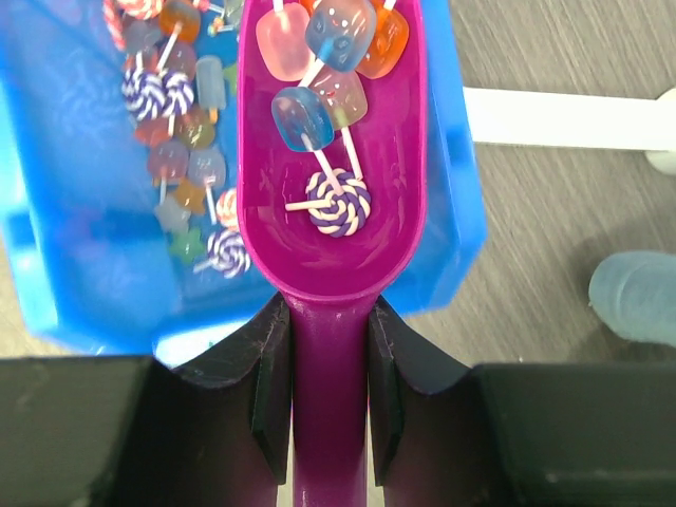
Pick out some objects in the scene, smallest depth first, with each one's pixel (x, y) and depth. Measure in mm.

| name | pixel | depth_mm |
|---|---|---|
| blue popsicle candy | [340, 33] | 121 |
| orange lollipop | [389, 42] | 125 |
| white bar | [317, 66] | 127 |
| blue popsicle candy | [300, 116] | 129 |
| white bar | [348, 141] | 136 |
| white bar | [314, 204] | 139 |
| purple white swirl lollipop | [346, 213] | 139 |
| blue plastic bin | [94, 271] | 148 |
| white bar | [494, 116] | 244 |

